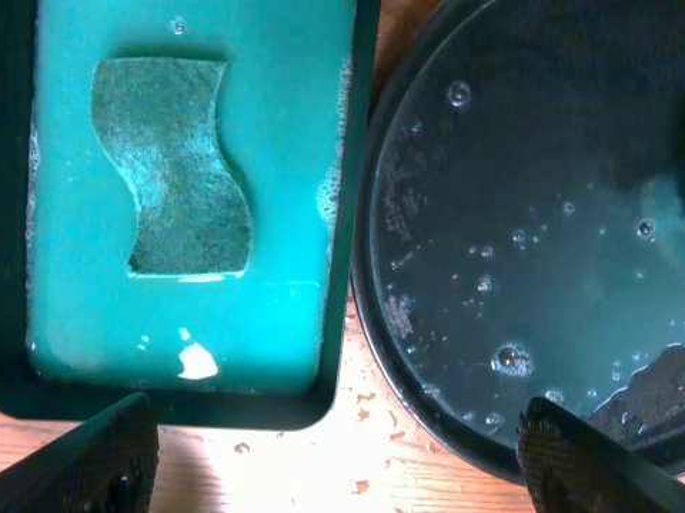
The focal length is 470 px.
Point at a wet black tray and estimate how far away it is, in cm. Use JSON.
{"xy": [523, 285], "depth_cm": 30.4}
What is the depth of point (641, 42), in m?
0.288
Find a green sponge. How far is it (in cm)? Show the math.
Location: (177, 163)
Endpoints: (153, 57), (188, 274)
Span in pixels = √((188 - 153)² + (274 - 57)²) = 220 px
True span ≈ 11.8 cm
Depth = focal length × true span / span in pixels = 470 × 11.8 / 220 = 25.2 cm
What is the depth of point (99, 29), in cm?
24.8
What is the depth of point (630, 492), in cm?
6.0
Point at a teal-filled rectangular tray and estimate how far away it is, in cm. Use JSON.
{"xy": [0, 214], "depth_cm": 24.2}
